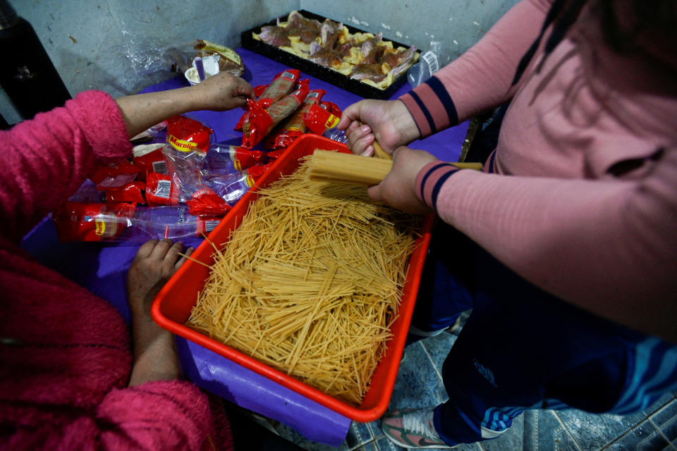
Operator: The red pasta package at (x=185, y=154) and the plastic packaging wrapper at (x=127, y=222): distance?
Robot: Around 7.0 inches
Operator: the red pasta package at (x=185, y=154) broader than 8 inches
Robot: No
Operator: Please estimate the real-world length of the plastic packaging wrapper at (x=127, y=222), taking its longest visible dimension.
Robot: Around 11.9 inches
